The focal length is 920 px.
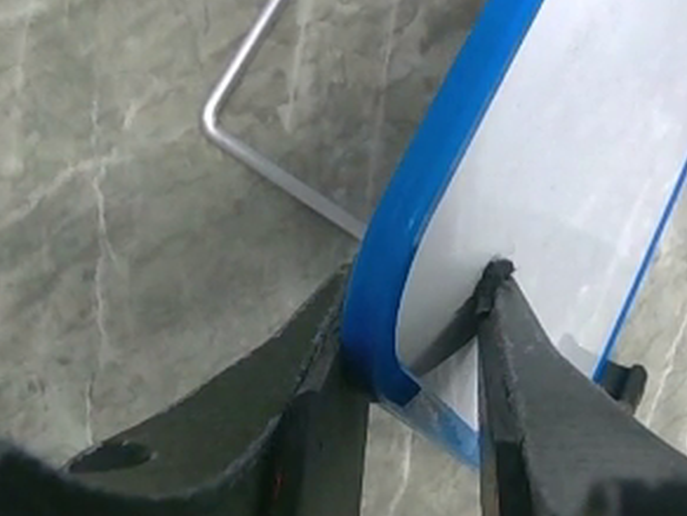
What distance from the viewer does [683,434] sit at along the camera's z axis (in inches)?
13.84

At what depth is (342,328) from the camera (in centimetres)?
11.4

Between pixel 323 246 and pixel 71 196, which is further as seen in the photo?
pixel 323 246

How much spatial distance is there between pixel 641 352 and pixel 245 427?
278mm

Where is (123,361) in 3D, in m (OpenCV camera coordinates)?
(-0.056, 0.026, 0.249)

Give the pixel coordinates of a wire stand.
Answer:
(278, 1)

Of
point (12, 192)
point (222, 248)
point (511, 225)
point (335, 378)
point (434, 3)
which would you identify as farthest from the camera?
point (434, 3)

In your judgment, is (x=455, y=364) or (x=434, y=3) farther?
(x=434, y=3)

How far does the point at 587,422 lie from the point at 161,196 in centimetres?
18.3

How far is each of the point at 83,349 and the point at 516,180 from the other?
0.472 feet

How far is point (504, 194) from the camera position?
13.5 cm

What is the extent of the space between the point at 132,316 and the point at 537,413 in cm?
17.6

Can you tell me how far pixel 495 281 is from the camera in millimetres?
138

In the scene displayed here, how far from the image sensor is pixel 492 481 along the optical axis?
0.035m

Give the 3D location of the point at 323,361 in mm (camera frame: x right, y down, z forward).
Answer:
(-2, 11, 106)

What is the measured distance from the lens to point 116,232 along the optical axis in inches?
9.63

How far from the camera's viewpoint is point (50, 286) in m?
0.239

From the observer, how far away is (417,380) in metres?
0.099
